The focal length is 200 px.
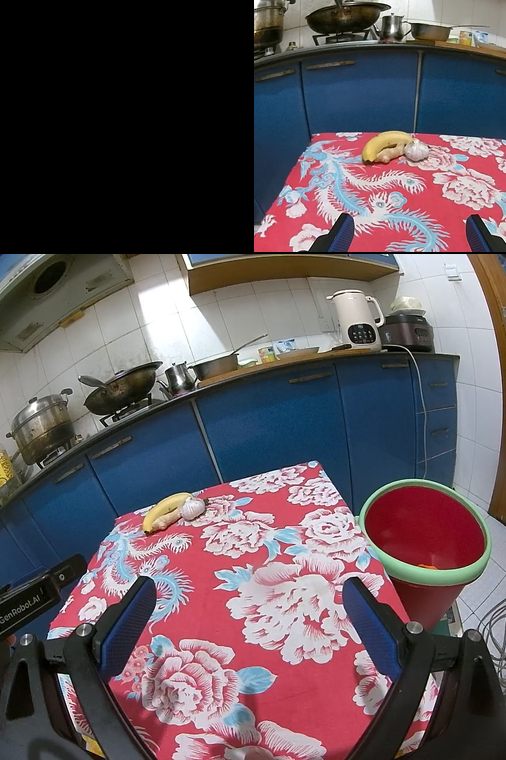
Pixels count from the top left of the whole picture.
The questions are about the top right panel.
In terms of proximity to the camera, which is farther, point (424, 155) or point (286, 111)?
point (286, 111)

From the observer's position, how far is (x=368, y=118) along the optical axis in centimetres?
67.3

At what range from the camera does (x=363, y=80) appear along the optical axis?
2.032 feet

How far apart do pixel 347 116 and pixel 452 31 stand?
810mm

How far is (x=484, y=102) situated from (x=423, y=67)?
284 millimetres

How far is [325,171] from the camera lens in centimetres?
40.1

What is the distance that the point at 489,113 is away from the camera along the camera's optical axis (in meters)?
0.70

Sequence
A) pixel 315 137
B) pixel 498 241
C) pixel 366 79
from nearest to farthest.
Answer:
pixel 498 241
pixel 315 137
pixel 366 79

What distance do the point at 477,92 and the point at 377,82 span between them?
369mm

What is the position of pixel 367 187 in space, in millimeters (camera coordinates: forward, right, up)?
(351, -25, -113)

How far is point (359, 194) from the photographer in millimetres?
336

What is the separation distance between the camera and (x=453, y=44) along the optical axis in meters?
0.56

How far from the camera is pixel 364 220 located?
11.01 inches

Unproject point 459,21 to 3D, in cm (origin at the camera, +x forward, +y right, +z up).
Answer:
(99.8, 43.6, 66.3)

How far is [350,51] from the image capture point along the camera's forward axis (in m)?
0.57

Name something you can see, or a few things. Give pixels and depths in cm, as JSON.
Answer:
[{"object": "wok", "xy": [346, 17], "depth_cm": 64.8}, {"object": "red floral tablecloth", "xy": [448, 195], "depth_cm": 31.9}, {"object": "yellow banana", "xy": [384, 142], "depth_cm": 45.7}, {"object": "garlic bulb", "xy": [416, 150], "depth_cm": 41.3}]

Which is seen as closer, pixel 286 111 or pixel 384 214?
pixel 384 214

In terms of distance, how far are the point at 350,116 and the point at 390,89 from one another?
0.16 meters
